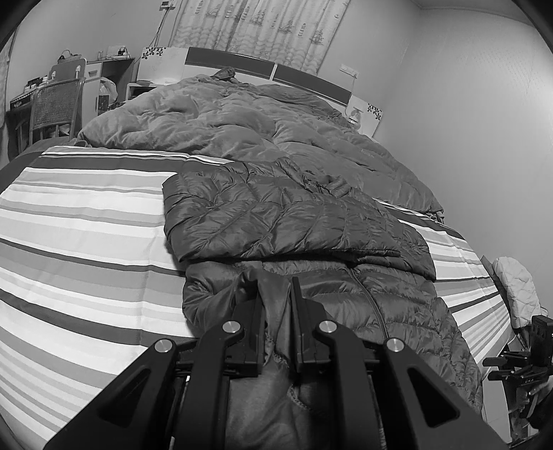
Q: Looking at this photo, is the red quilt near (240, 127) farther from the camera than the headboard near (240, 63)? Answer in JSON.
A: {"answer": false}
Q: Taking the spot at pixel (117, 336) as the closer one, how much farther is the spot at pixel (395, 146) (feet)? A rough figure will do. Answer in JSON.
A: {"answer_ft": 7}
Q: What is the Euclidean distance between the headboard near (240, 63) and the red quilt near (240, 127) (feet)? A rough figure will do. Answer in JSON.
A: {"answer_ft": 6}
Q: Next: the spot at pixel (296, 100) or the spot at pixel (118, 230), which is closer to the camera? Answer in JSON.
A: {"answer": "spot at pixel (118, 230)"}
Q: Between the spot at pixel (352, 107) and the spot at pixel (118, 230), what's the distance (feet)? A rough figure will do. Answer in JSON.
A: {"answer_ft": 9}
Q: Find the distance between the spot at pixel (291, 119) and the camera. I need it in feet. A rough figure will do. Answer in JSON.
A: {"answer_ft": 3}
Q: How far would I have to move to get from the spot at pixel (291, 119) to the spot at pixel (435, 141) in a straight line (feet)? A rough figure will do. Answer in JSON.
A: {"answer_ft": 5}
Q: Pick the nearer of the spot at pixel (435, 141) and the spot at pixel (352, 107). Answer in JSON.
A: {"answer": "spot at pixel (435, 141)"}
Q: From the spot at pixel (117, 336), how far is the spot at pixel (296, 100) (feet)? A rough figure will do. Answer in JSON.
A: {"answer_ft": 7}
